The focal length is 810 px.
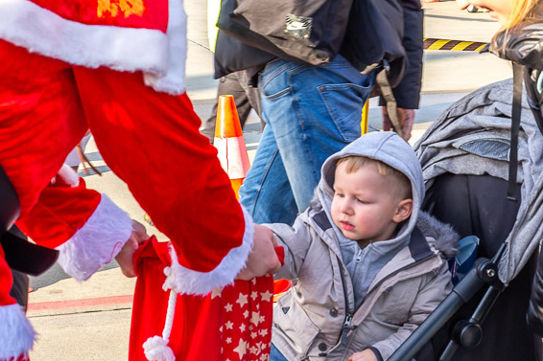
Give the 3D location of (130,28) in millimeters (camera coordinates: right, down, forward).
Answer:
(-247, -269, 1435)

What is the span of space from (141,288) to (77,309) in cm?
190

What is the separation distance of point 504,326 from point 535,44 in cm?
107

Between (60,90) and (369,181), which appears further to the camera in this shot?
(369,181)

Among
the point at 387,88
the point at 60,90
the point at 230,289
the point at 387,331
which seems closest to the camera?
the point at 60,90

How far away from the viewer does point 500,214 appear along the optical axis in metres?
2.56

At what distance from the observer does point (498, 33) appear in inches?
73.4

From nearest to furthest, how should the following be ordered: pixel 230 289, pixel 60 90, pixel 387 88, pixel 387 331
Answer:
pixel 60 90 → pixel 230 289 → pixel 387 331 → pixel 387 88

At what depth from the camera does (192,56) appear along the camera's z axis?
10.6m

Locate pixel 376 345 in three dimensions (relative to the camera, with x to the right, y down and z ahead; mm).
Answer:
(308, 484, 2391)

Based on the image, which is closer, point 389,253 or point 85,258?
point 85,258

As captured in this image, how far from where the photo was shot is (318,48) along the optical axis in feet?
8.77

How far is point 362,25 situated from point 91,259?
1270 mm

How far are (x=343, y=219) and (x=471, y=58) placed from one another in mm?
8015

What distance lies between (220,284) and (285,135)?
44.1 inches

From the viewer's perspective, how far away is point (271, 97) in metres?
2.88

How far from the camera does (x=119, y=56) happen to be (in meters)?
1.42

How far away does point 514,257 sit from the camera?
2.30 meters

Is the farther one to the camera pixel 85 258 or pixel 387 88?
pixel 387 88

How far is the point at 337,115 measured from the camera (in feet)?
9.40

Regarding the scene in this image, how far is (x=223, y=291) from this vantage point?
2041mm

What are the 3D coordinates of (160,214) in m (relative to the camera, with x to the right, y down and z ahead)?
(-0.22, 0.07, 1.63)

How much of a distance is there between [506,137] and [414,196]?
34cm
